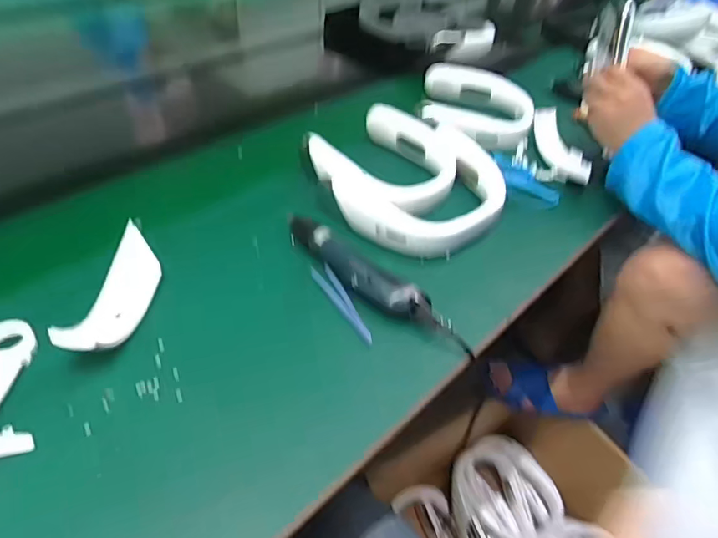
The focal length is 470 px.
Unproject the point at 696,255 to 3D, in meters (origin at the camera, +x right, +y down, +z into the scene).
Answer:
(0.433, -0.018, 0.607)

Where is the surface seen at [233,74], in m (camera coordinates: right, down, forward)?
(-0.556, -0.861, 2.100)

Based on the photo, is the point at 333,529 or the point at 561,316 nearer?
the point at 333,529

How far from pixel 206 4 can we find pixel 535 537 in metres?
2.432

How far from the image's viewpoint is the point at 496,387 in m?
1.031

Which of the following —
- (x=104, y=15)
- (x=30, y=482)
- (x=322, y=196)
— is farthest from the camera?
(x=104, y=15)

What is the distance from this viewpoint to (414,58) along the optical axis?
1093mm

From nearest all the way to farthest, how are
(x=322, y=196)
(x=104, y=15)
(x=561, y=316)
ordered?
(x=322, y=196)
(x=561, y=316)
(x=104, y=15)

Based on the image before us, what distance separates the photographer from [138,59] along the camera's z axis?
2454 millimetres

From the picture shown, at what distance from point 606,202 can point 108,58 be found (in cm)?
254.2

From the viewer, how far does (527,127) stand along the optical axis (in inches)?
32.44

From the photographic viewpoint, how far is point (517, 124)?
2.754ft

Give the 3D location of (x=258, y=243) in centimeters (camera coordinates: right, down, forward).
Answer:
(-12.7, -3.2, 60.1)

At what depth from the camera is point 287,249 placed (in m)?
0.590

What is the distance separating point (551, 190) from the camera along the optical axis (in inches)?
28.17

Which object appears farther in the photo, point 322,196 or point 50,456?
point 322,196

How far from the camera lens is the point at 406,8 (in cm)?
115.1

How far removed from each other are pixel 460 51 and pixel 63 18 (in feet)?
7.158

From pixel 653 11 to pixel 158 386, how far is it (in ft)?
4.994

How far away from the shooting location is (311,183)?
2.209 feet

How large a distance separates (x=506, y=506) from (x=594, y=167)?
0.802m

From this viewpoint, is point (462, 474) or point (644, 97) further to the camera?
point (462, 474)

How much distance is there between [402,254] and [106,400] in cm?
36.0
